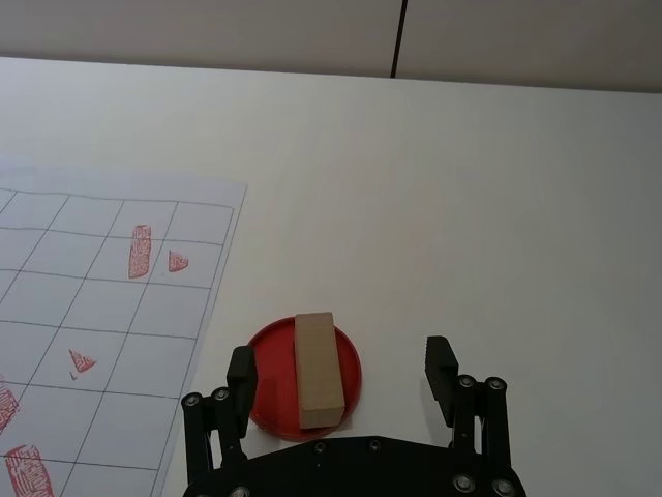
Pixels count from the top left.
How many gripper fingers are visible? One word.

Two

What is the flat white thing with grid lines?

A sheet of paper

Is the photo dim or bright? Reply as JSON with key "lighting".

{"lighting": "dim"}

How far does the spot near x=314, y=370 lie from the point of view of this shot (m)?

Roughly 0.19 metres.

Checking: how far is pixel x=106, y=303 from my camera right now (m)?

About 0.24 metres from the camera.

